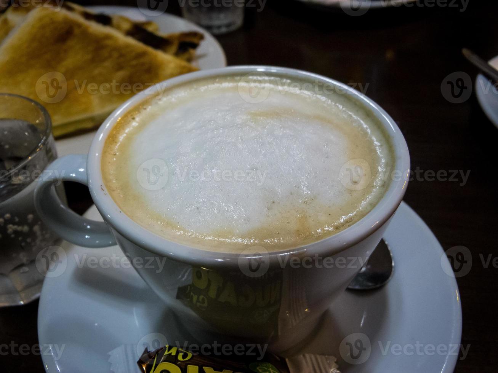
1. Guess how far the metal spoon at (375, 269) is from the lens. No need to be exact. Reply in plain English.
Roughly 0.22 m from the viewpoint.
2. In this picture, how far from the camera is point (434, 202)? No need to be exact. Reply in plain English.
Roughly 0.27 m from the viewpoint.
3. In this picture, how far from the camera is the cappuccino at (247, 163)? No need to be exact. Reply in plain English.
I'd say 0.19 m.
